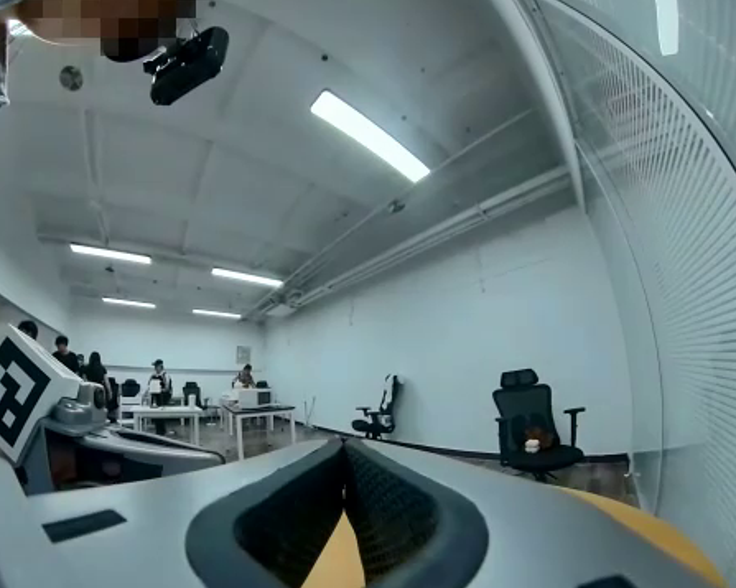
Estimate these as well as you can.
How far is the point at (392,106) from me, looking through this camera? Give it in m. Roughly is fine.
2.3 m
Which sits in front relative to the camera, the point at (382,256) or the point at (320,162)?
the point at (320,162)
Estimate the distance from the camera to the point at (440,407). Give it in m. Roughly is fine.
2.9 m
